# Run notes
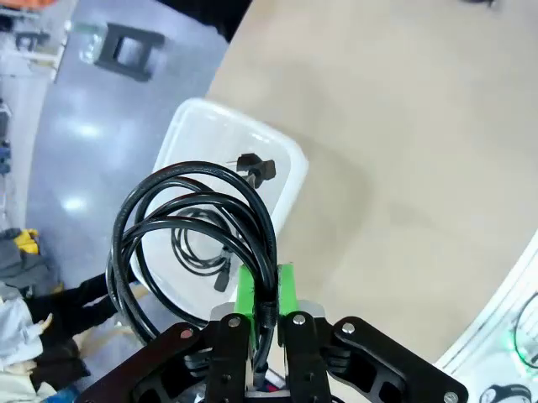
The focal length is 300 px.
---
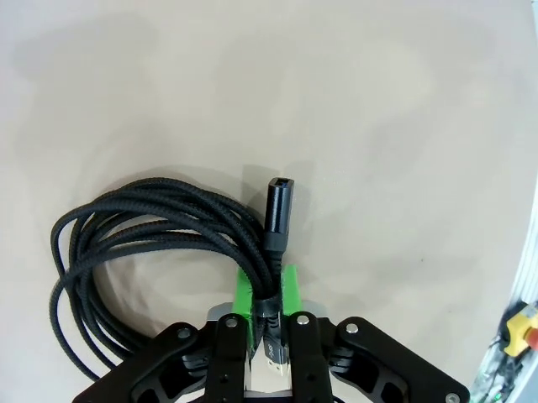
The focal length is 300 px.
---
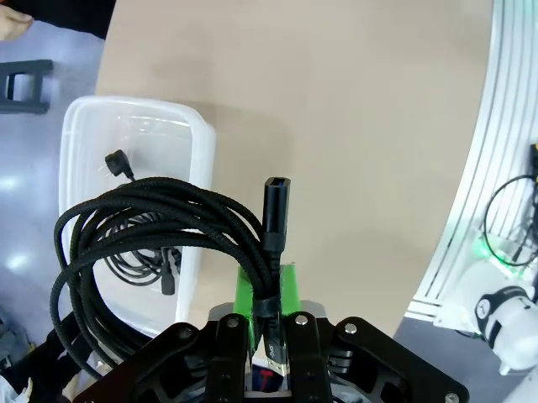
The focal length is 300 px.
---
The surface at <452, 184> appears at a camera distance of 39 centimetres.
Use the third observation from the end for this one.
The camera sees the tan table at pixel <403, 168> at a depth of 41 centimetres.
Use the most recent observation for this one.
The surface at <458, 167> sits 38 centimetres from the camera.
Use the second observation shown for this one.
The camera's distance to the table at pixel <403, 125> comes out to 15 centimetres.
